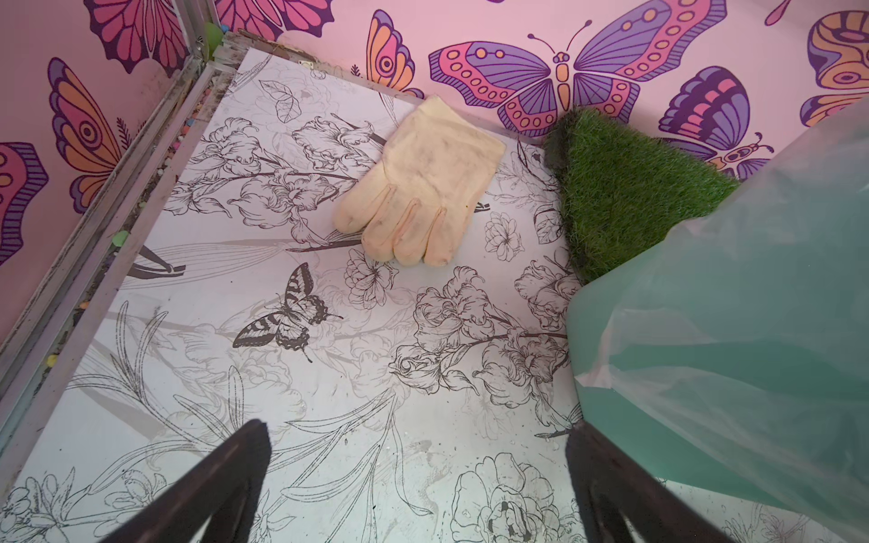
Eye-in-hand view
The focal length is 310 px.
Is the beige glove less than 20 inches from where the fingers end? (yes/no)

yes

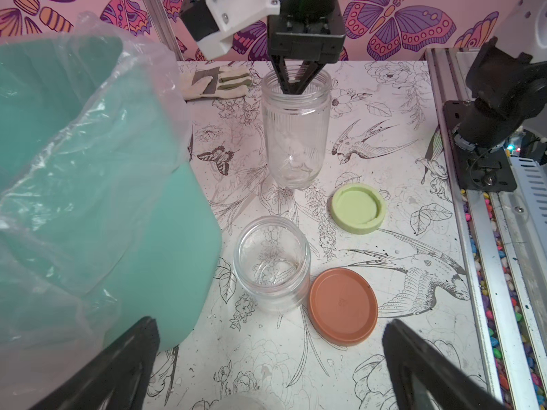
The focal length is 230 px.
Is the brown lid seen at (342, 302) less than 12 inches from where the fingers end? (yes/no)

yes

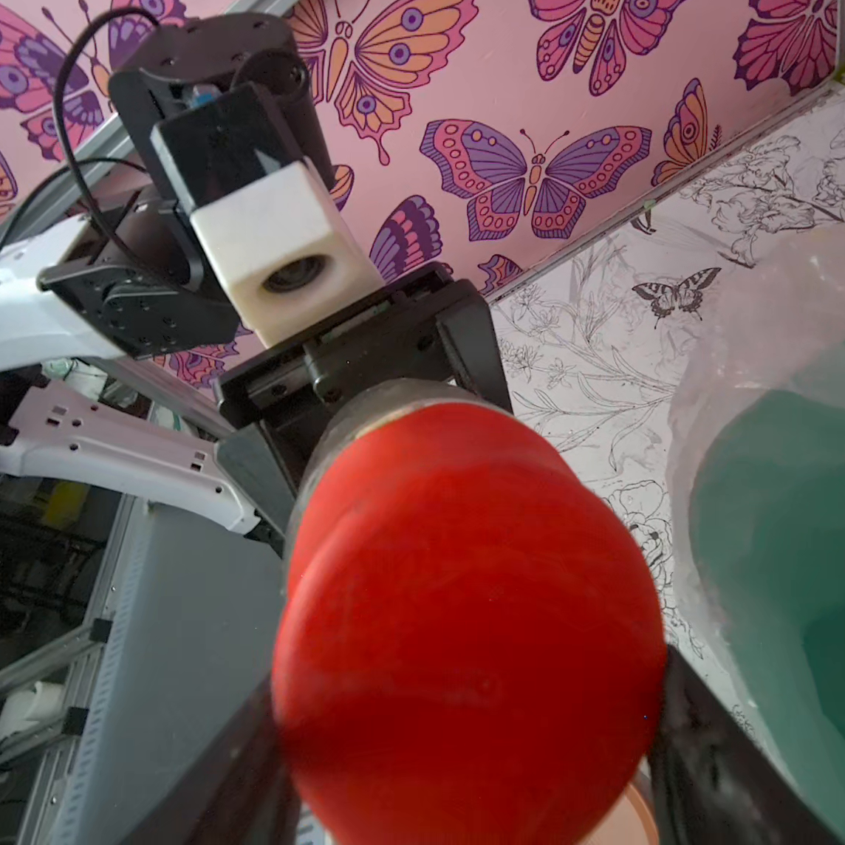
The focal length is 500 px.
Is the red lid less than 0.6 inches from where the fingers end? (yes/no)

no

